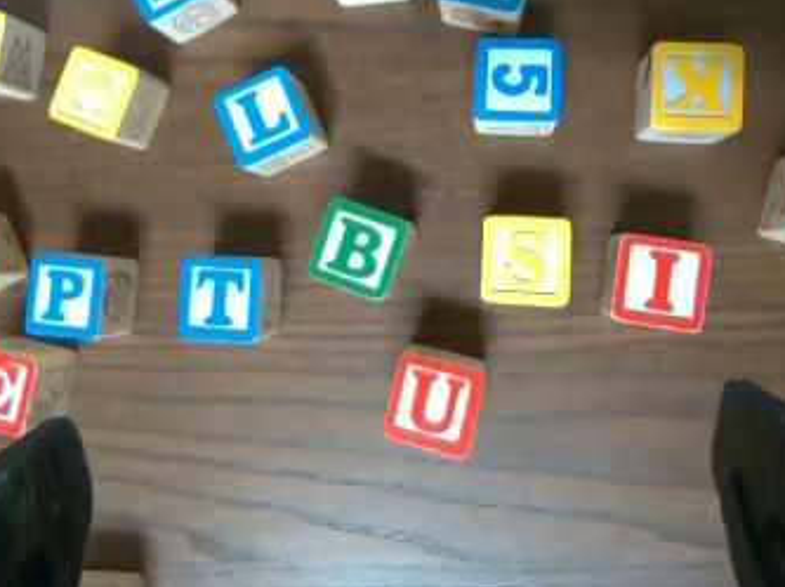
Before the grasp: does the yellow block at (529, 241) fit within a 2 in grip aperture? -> Yep.
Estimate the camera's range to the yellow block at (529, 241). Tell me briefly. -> Its depth is about 10 in.
